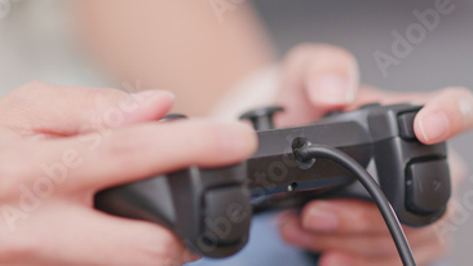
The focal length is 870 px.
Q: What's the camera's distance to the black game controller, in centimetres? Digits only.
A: 35.6
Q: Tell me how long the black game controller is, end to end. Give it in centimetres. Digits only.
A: 14.5
